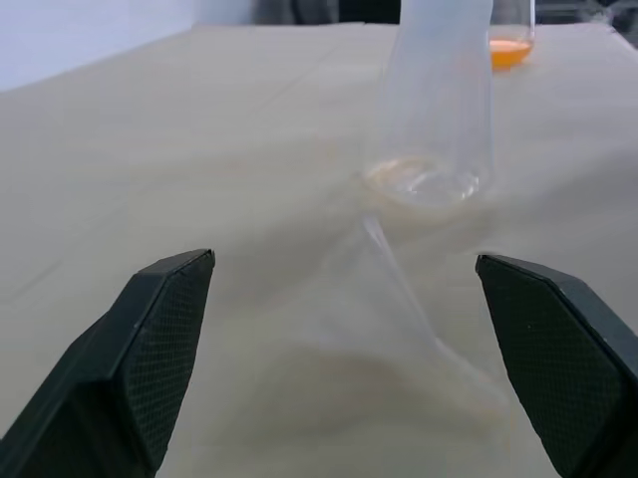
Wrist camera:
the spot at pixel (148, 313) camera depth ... 6.5 centimetres
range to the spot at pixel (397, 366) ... 14.8 centimetres
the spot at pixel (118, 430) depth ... 5.9 centimetres
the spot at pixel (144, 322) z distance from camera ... 6.3 centimetres
